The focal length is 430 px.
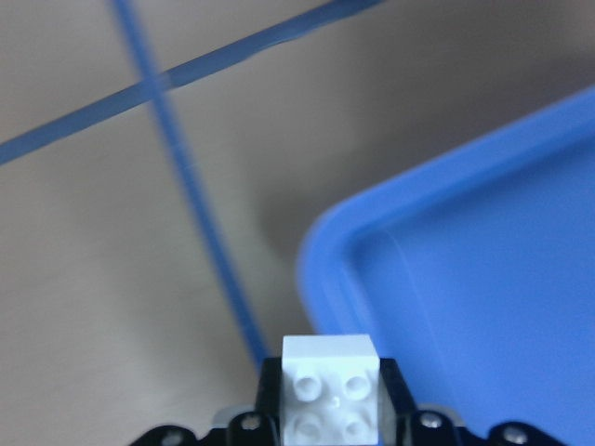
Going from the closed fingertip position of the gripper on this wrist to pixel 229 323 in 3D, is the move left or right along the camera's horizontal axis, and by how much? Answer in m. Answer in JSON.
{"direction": "left", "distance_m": 0.052}

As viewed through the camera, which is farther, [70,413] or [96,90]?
[70,413]

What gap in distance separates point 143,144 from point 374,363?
16.6cm

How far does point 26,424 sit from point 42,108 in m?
0.183

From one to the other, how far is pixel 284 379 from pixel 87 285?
0.507ft

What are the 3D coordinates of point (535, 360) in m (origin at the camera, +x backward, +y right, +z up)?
(-0.244, 0.133, -0.077)

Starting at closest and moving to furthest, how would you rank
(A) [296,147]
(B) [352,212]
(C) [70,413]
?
1. (B) [352,212]
2. (A) [296,147]
3. (C) [70,413]

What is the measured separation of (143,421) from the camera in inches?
9.91

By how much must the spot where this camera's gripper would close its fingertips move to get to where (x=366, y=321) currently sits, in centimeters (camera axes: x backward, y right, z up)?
(-8.0, 2.5, 0.3)

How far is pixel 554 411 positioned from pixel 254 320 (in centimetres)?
18.1

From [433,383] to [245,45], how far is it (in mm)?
212

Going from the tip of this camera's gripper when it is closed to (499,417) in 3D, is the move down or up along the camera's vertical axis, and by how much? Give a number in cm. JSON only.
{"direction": "down", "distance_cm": 5.4}

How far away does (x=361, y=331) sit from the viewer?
24.0cm

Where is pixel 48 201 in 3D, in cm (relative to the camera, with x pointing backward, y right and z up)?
(-23.4, -13.7, 1.3)

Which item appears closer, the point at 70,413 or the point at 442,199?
the point at 442,199

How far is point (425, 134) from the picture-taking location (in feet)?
0.734

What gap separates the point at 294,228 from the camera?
232 millimetres

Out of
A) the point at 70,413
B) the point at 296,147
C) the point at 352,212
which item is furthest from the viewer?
the point at 70,413

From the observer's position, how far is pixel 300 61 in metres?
0.223

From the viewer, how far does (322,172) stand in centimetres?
22.8

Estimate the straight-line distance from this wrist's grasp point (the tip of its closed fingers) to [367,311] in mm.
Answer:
83

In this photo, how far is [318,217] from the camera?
230mm

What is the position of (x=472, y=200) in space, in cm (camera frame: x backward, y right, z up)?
(-22.9, 9.2, 1.3)

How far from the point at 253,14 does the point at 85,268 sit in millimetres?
164

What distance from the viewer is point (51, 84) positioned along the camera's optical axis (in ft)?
0.741

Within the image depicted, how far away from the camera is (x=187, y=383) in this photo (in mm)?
248
